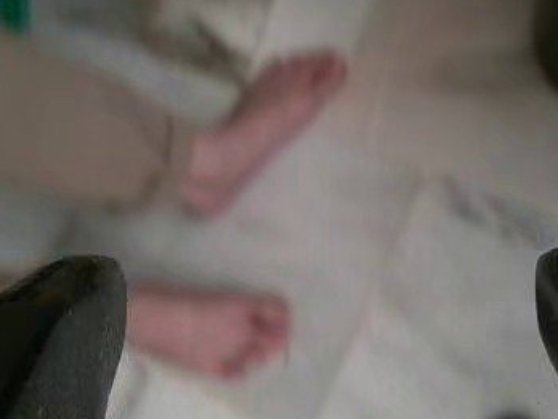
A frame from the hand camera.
Which is closer: the surface at [379, 95], the surface at [520, 408]?
[A] the surface at [520, 408]
[B] the surface at [379, 95]
[A] the surface at [520, 408]

Measure how far the surface at [274, 305] and the surface at [379, 95] are from each other.
[A] 11.7 centimetres
[B] 5.3 centimetres
[C] 25.6 centimetres
[D] 2.4 centimetres
[C] 25.6 centimetres

How far into the scene is the surface at [533, 217], counting from the camera?
[A] 65.8 centimetres
[B] 40.8 centimetres
[A] 65.8 centimetres

So which is further, the surface at [105, 53] or the surface at [371, 323]?
[A] the surface at [371, 323]
[B] the surface at [105, 53]
[B] the surface at [105, 53]

Give me the depth of the surface at [63, 337].
[A] 7.5 centimetres
[B] 13.4 centimetres
[A] 7.5 centimetres

How far apart are the surface at [520, 408] and the surface at [371, 323] in real space, point to point?
[A] 16.3 centimetres
[B] 25.7 centimetres
[C] 40.4 centimetres
[D] 63.7 centimetres
[A] 16.3 centimetres

